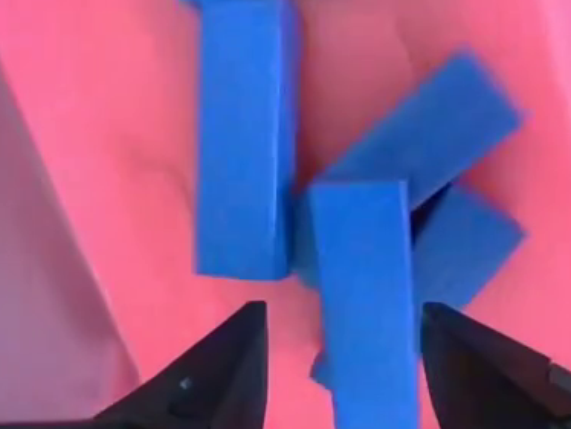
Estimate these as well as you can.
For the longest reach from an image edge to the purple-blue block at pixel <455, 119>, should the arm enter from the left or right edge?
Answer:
left
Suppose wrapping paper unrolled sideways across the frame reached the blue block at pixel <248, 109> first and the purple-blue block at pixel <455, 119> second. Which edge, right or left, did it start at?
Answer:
left
